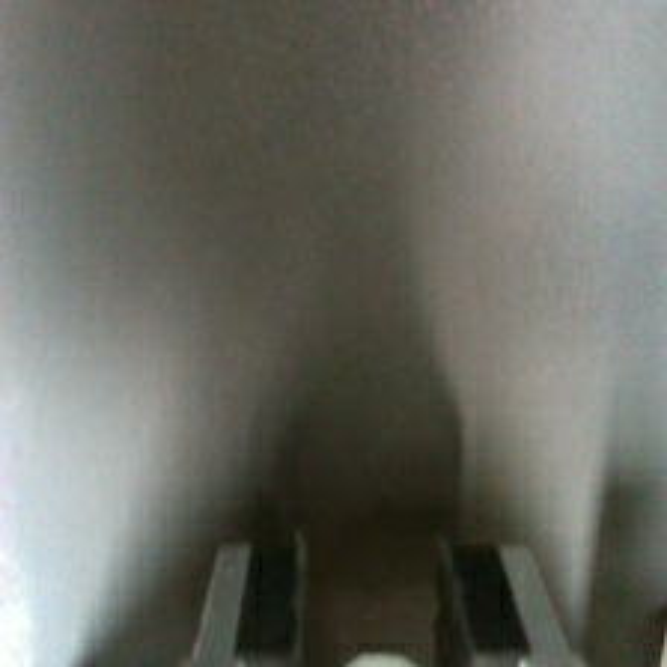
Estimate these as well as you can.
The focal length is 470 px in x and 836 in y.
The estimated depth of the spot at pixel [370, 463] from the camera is eighty-seven millimetres.
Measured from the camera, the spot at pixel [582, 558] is ninety-five millimetres away.
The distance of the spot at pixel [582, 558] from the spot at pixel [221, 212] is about eighty millimetres.
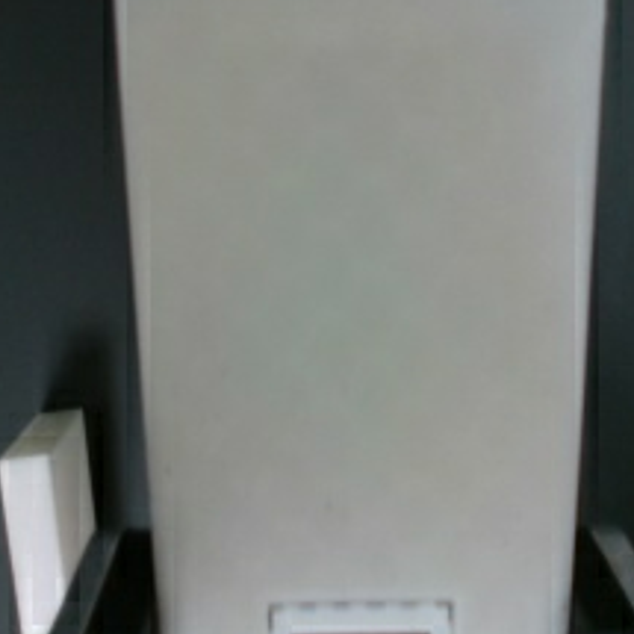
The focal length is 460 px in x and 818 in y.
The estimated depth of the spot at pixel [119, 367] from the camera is two hundred sixteen millimetres.
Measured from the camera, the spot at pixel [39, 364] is two hundred fifteen millimetres away.
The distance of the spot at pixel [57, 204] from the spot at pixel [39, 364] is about forty-three millimetres.
